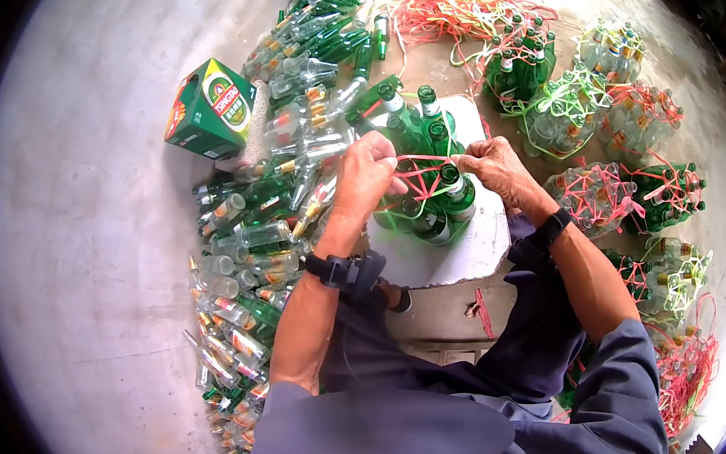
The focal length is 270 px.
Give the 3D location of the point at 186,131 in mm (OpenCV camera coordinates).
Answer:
(-605, -313, 717)

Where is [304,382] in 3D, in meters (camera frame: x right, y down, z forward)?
(-0.078, 0.196, 0.293)

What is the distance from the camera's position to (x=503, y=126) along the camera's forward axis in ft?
2.404

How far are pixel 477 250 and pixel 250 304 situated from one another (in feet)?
2.305

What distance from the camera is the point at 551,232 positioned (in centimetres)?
26.5

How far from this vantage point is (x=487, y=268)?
1.774 ft

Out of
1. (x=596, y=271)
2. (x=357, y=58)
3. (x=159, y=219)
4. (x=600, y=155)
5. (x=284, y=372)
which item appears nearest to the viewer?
(x=596, y=271)

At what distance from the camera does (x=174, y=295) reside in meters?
0.862

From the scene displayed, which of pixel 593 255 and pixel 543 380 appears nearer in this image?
pixel 593 255

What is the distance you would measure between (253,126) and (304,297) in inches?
35.83

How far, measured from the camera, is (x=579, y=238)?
240 mm

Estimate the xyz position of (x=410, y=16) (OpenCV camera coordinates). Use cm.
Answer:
(19.1, -93.8, 90.4)

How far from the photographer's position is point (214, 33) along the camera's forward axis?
2.764ft

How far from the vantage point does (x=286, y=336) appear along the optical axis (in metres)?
0.298

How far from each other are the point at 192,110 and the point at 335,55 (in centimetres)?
62.6

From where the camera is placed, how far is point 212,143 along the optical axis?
33.37 inches

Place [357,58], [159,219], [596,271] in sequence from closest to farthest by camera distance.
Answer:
[596,271]
[159,219]
[357,58]

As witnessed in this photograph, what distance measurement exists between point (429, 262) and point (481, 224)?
14.5 centimetres

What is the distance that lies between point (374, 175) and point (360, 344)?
1.029 feet

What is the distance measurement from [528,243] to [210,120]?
948 millimetres

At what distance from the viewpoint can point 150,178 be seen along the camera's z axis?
75.4 centimetres

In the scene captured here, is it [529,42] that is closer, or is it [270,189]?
[529,42]
